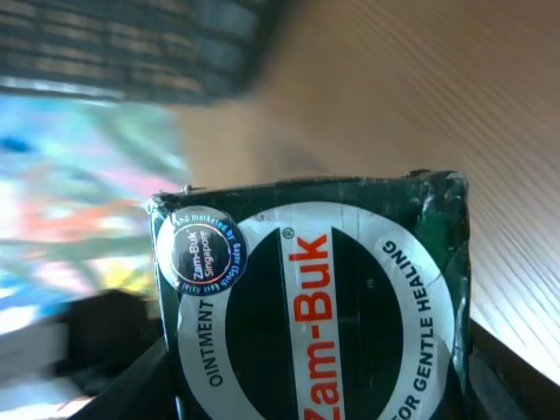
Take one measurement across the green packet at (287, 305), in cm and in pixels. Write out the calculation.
Actual span ≈ 6.0 cm
Endpoints: (161, 312), (468, 295)
Apparent span = √((468 - 161)² + (312 - 295)²) = 307 px
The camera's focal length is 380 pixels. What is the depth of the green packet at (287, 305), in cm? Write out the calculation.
Depth = focal length × actual span / apparent span = 380 × 6.0 / 307 = 7.4 cm
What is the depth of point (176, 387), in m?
0.077
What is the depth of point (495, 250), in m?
0.185
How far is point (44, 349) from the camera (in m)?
0.327
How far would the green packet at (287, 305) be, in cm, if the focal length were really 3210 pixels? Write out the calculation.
Depth = focal length × actual span / apparent span = 3210 × 6.0 / 307 = 62.7 cm
